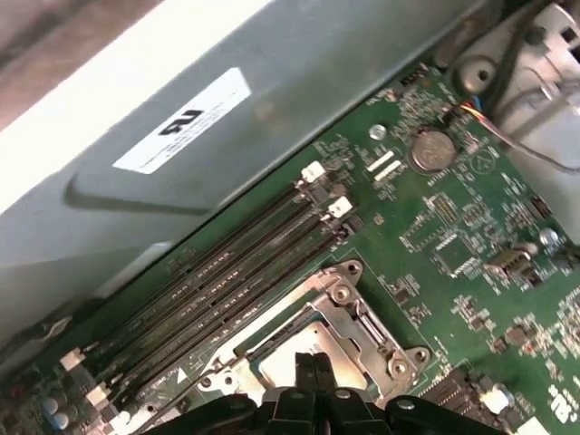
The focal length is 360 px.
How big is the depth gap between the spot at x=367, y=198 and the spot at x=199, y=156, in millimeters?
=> 85 mm, approximately.
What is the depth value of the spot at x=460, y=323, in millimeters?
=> Estimated at 180 mm.
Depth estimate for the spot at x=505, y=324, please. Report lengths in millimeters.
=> Approximately 180 mm.
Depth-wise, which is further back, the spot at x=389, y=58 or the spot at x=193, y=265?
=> the spot at x=193, y=265
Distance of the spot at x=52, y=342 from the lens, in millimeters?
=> I'd say 184 mm.
